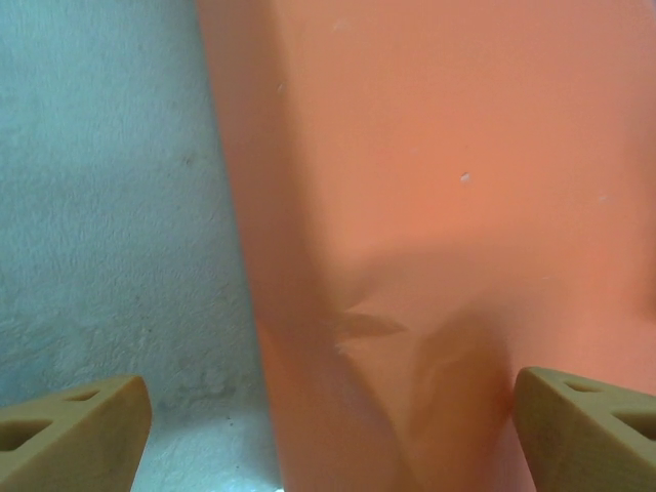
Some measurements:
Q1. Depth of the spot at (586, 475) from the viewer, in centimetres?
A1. 6.9 cm

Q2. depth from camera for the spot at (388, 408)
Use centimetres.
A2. 8.3 cm

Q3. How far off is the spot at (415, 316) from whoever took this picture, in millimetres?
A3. 85 mm

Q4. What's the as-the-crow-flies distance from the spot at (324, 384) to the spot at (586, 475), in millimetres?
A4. 51 mm

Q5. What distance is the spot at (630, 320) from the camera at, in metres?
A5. 0.119 m

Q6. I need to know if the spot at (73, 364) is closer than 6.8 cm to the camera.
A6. Nope

